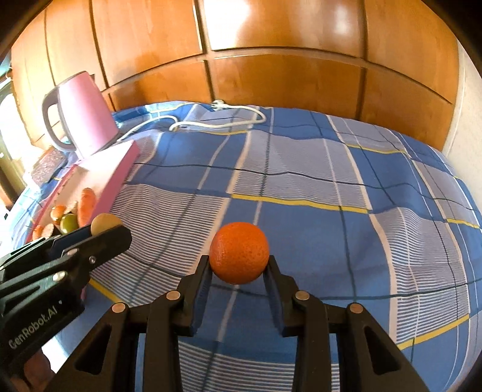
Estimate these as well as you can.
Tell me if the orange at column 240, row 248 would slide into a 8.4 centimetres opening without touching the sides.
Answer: Yep.
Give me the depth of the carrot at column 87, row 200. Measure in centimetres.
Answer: ~19.5 centimetres.
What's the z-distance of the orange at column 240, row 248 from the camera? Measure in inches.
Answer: ~3.9 inches.
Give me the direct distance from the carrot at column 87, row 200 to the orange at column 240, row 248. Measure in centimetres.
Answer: ~23.2 centimetres.
